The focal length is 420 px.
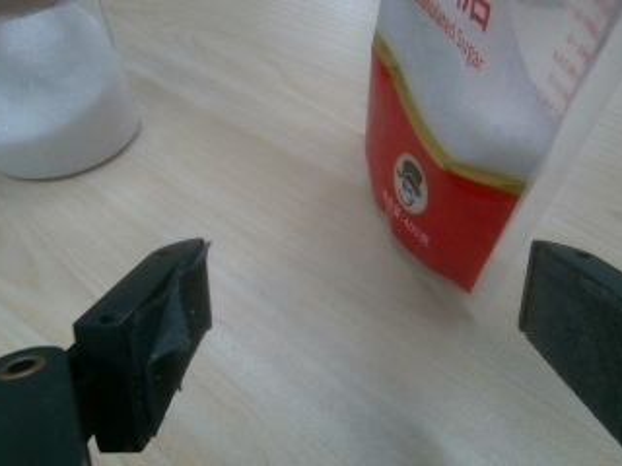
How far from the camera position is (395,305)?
0.163 meters

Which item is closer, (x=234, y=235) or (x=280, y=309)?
(x=280, y=309)

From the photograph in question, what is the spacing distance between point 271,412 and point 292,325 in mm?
32

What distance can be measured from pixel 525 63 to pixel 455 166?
33mm

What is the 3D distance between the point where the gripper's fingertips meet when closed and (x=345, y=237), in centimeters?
7.4

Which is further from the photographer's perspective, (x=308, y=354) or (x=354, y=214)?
(x=354, y=214)

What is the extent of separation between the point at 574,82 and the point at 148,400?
0.370ft

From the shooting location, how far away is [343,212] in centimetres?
19.6

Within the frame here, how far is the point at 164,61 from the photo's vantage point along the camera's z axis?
0.292 metres

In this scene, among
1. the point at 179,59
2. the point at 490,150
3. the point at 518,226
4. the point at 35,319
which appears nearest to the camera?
the point at 490,150

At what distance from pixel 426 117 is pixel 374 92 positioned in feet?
0.139

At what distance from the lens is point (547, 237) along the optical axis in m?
0.186

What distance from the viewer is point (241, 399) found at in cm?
14.1

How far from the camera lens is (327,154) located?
0.737 feet

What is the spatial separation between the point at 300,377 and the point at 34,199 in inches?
6.10

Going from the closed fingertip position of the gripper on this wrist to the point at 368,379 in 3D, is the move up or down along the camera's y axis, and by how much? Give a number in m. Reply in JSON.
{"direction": "down", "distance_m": 0.044}

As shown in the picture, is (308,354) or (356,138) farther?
(356,138)

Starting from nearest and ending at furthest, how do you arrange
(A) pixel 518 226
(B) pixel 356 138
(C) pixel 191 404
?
(C) pixel 191 404, (A) pixel 518 226, (B) pixel 356 138

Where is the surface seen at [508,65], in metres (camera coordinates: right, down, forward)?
(0.052, -0.044, 0.109)

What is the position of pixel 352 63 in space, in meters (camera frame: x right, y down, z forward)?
(0.029, -0.118, 0.291)

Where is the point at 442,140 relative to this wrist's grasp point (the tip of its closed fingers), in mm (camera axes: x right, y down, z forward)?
(28, -35, 17)

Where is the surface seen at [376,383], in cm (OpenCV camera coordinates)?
(2.2, 5.1, 14.3)

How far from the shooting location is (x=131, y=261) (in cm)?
17.8

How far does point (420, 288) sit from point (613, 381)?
0.325ft

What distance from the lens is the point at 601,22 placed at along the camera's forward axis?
88 mm

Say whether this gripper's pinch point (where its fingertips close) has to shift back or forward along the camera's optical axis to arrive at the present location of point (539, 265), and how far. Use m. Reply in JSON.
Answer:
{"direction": "back", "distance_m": 0.022}

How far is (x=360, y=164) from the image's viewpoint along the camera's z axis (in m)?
0.219
